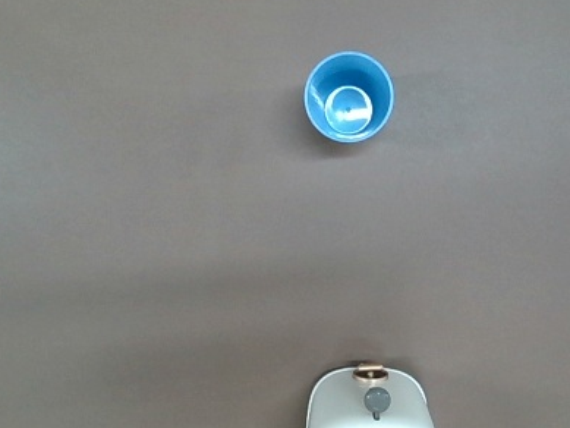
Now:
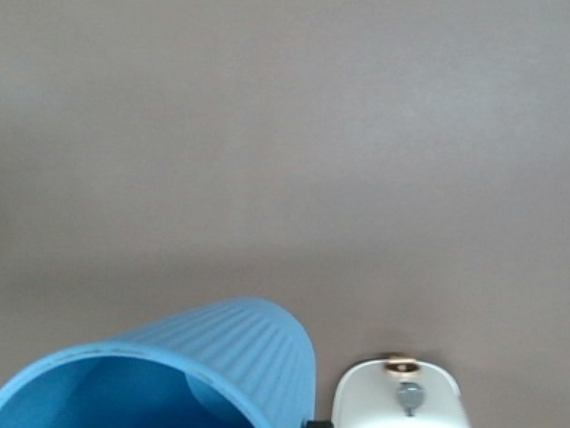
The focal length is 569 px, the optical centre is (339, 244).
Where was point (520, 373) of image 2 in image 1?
[484, 377]
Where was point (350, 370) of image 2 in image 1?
[321, 378]
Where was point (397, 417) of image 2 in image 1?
[365, 421]
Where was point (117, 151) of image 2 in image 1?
[93, 169]
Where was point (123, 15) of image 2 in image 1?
[99, 39]
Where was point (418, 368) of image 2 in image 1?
[386, 374]
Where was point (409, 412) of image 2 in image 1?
[376, 416]
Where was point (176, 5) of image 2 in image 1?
[150, 29]
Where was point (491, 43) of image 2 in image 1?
[450, 65]
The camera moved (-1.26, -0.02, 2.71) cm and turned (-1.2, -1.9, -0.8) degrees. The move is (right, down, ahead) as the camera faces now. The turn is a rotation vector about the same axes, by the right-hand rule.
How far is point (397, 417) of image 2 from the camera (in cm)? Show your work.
Same point in image 1: (365, 421)
Lens distortion: small
With the camera's turn undone = (365, 421) rotated by (1.2, 1.9, 0.8) degrees = (381, 409)
Parallax in x = 381 − 397 = -16 px
Pixels from centre = 381 − 339 = 42 px
Depth = (focal length × move right − pixels from centre × move ahead) ÷ parallax = (569 × (-1.26) − 42 × 2.71) ÷ (-16) = (-716.94 − 113.82) ÷ (-16) = -830.76 ÷ (-16) = 51.9 cm
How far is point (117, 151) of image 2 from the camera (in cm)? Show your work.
Same point in image 1: (93, 169)
Lens distortion: small
With the camera's turn undone = (93, 169) rotated by (1.2, 1.9, 0.8) degrees = (116, 155)
Parallax in y = 155 − 151 = 4 px, too small to triangulate
Depth ≈ 61.9 cm
